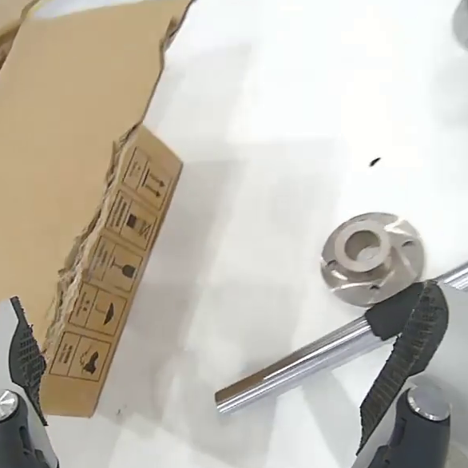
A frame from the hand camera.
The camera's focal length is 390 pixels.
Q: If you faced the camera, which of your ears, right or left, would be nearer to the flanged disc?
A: left
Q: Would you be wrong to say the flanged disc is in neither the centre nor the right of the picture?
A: yes
